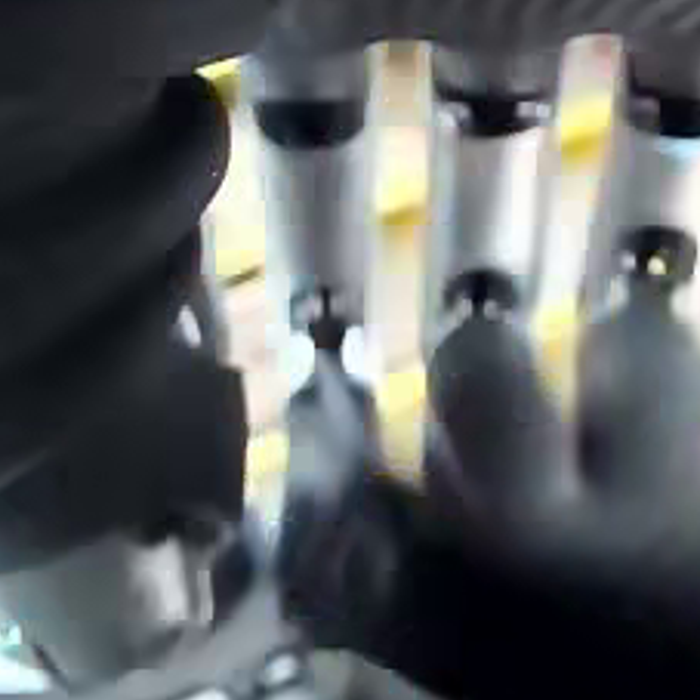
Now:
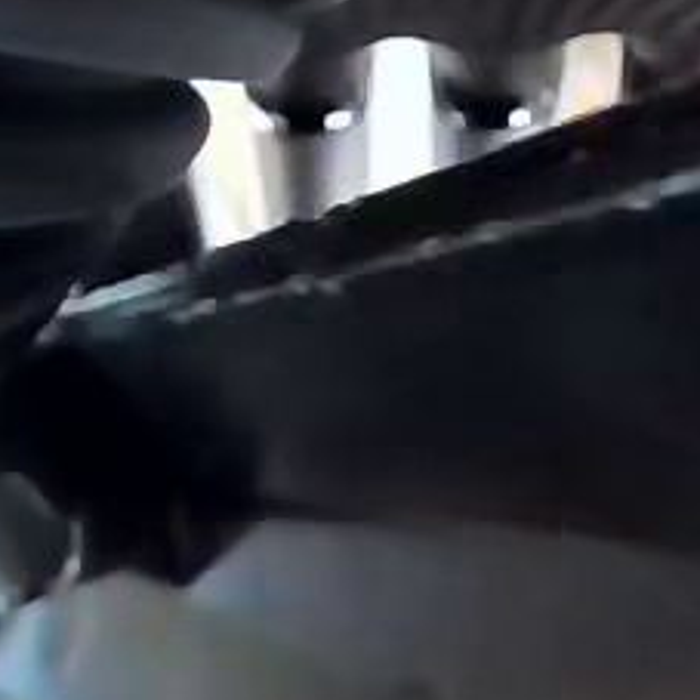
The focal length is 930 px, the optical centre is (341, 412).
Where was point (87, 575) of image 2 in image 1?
on the gripper
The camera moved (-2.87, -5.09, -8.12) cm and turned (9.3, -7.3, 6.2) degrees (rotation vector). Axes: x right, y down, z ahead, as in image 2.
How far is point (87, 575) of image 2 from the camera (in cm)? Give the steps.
In image 1: it moves with the camera, so can't triangulate
Depth by eye ≈ 10.0 cm
